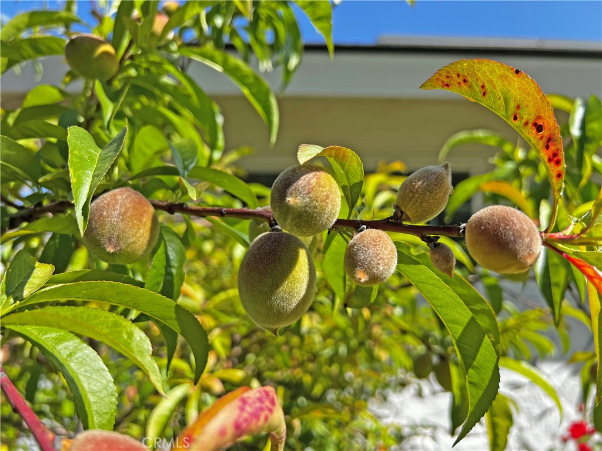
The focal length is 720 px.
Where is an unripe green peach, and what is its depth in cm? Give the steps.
Pixel: (277, 279)
Edges: (273, 332), (280, 231)
Size in pixels = sqrt((280 - 273)^2 + (332 - 231)^2) = 101 px
Real size: about 3.8 cm
Distance = focal length * real size / size in pixels = 720 * 3.8 / 101 = 27.1 cm
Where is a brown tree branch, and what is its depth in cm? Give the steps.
Pixel: (251, 214)
Edges: (17, 214), (461, 228)
Size in pixels = sqrt((461 - 17)^2 + (228 - 214)^2) = 444 px
Real size: about 18.4 cm
Distance = focal length * real size / size in pixels = 720 * 18.4 / 444 = 29.8 cm
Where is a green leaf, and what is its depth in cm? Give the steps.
Pixel: (460, 335)
Edges: (401, 252), (490, 404)
Size in pixels = sqrt((490 - 401)^2 + (404 - 252)^2) = 176 px
Real size: about 6.9 cm
Distance = focal length * real size / size in pixels = 720 * 6.9 / 176 = 28.2 cm
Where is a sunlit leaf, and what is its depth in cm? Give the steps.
Pixel: (139, 304)
Edges: (43, 288), (206, 335)
Size in pixels = sqrt((206 - 43)^2 + (335 - 288)^2) = 170 px
Real size: about 6.5 cm
Distance = focal length * real size / size in pixels = 720 * 6.5 / 170 = 27.5 cm
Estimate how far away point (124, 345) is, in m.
0.267
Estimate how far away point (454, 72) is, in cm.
26.4
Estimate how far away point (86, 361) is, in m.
0.259
